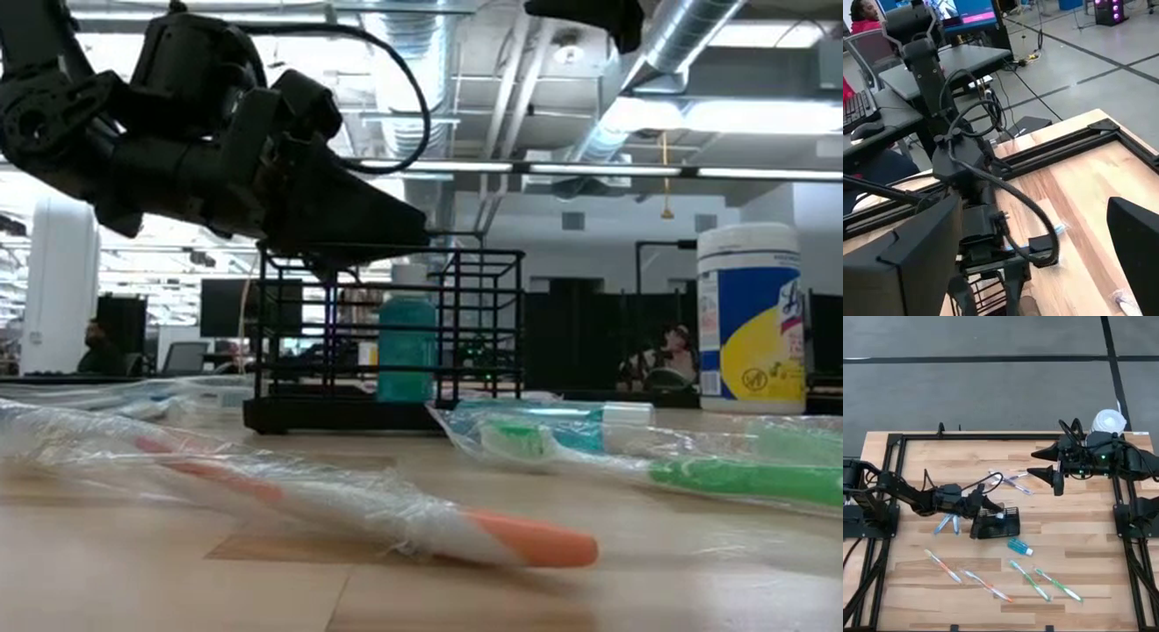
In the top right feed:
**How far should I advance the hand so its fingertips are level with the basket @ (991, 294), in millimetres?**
255 mm

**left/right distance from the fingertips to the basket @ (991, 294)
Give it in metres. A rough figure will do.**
left 0.04 m

